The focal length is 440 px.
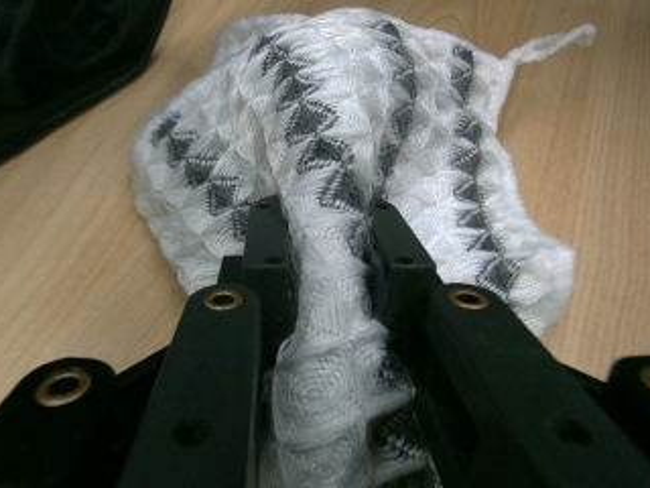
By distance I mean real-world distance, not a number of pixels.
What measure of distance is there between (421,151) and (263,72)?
4.7cm

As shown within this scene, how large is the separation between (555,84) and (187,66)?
0.152 metres

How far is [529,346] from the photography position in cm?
6.7

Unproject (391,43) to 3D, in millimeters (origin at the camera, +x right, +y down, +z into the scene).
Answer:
(18, -56, 125)

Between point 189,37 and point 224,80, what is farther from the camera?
point 189,37

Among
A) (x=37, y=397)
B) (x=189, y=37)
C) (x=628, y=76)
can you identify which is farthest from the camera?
(x=628, y=76)

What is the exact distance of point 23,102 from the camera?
0.434 ft

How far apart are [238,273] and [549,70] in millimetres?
176

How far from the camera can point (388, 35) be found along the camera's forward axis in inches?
4.94

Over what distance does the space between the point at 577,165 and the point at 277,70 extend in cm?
12.1

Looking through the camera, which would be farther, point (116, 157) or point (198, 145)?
point (116, 157)

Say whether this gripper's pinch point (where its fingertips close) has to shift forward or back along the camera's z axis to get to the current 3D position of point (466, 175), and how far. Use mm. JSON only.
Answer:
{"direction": "forward", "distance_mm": 20}

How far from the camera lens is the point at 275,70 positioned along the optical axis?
0.110 metres

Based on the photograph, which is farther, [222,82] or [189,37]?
[189,37]

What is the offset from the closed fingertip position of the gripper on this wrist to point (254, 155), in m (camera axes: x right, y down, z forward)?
(-0.013, -0.018, 0.002)

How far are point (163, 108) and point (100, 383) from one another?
0.099 m

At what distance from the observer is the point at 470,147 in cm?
13.3

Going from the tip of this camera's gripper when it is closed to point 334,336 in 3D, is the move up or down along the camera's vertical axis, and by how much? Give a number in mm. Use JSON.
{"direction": "down", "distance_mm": 22}

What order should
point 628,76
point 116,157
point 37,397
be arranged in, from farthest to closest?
point 628,76, point 116,157, point 37,397

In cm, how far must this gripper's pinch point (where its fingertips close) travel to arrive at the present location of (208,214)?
2.6

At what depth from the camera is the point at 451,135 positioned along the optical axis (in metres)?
0.132

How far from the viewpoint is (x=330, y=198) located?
0.311ft

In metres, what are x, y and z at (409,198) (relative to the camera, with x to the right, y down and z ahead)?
(0.021, -0.012, 0.115)

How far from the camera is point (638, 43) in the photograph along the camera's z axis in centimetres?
21.4

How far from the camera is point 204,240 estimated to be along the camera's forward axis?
0.110 metres

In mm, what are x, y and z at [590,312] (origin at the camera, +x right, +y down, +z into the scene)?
(79, 20, 138)

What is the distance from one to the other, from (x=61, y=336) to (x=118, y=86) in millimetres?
96
